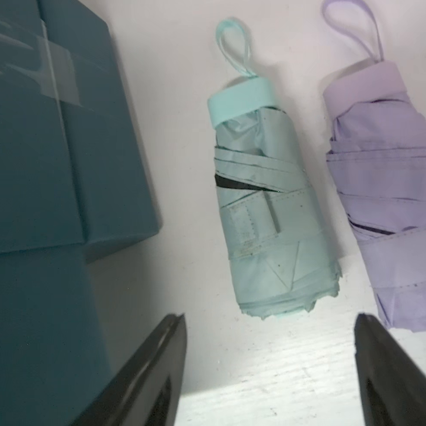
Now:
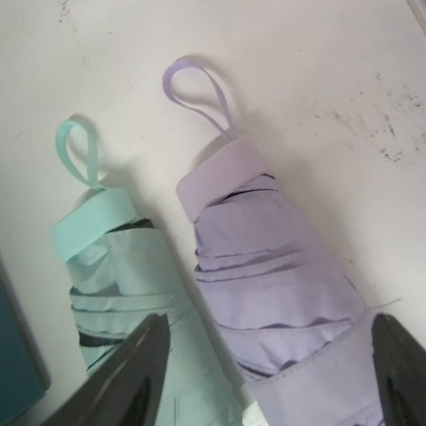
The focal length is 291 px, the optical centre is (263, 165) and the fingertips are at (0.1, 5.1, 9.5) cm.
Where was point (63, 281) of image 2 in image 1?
[194, 147]
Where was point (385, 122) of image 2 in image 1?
out of view
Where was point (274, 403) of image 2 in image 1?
[390, 254]
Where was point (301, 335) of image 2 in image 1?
[425, 208]
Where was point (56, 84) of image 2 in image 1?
out of view
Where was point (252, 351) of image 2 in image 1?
[378, 214]
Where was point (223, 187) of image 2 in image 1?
[371, 94]
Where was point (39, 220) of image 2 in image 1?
[179, 95]
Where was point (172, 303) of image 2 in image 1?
[304, 174]
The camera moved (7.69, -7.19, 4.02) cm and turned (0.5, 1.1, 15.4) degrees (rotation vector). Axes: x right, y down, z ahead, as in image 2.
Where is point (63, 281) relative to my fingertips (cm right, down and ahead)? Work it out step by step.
Match in image 1: (194, 147)
Lens distortion: small
With the camera's turn undone = (194, 147) rotated by (-0.5, -1.1, -15.4) degrees = (186, 169)
Parallax in x = 186 - 63 = 123 px
Pixels from centre = 186 - 263 = -77 px
Depth = (focal length * move right - pixels from centre * move ahead) / parallax = (291 * 7.69 - (-77) * 4.02) / 123 = (2237.79 - (-309.54)) / 123 = 2547.33 / 123 = 20.7 cm
Right of the camera ≈ -14.3 cm
Down from the camera ≈ 7.7 cm
Offset = (right, down, depth) - fingertips = (-14.3, 7.7, 20.7) - (0.1, 5.1, 9.5) = (-14.4, 2.6, 11.2) cm
Would closing now pinch that exact spot? no
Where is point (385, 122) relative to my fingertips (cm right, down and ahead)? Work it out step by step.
Match in image 1: out of view, so can't triangulate
Depth ≈ 16.2 cm
Right of the camera ≈ 6.8 cm
Down from the camera ≈ -2.2 cm
Offset = (right, down, depth) - fingertips = (6.8, -2.2, 16.2) - (0.1, 5.1, 9.5) = (6.7, -7.3, 6.7) cm
Would closing now pinch that exact spot? no
